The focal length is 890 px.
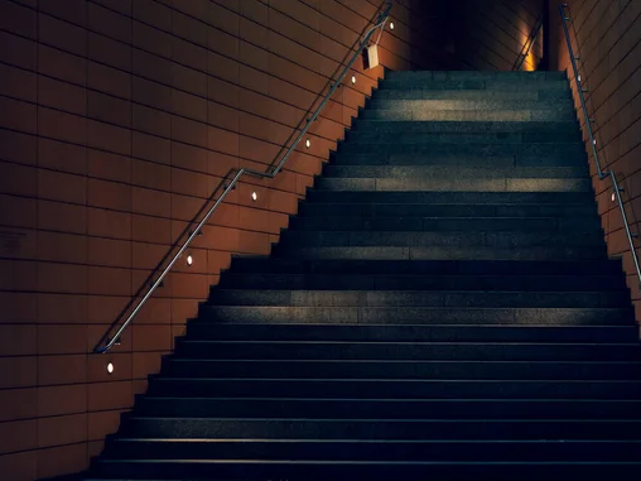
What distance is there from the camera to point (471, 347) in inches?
258

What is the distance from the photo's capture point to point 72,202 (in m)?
6.01

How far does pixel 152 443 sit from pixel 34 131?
2.19 meters

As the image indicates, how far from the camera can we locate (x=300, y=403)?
615 cm

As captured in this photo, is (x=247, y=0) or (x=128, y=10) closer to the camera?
(x=128, y=10)

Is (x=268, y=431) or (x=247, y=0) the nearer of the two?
(x=268, y=431)

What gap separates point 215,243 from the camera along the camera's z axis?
744cm

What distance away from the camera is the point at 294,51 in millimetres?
8580

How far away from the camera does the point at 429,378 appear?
21.1 feet

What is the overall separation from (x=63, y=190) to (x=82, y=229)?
0.99ft

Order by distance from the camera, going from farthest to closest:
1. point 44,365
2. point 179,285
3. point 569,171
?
point 569,171
point 179,285
point 44,365

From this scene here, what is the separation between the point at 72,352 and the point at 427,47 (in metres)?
7.58

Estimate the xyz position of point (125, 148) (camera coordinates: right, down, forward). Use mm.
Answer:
(-1420, -671, 6508)

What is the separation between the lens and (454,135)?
906 cm

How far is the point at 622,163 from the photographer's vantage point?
704cm

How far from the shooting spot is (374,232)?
7701 mm

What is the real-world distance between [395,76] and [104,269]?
5349 mm

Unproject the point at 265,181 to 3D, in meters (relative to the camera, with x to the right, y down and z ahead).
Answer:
(-0.50, -0.54, 8.07)

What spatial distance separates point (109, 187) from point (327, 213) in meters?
2.49

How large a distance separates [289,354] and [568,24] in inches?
199

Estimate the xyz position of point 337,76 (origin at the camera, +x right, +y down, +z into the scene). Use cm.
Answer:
(18, -172, 936)

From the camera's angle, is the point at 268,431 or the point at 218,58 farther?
the point at 218,58

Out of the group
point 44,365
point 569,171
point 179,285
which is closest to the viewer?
point 44,365
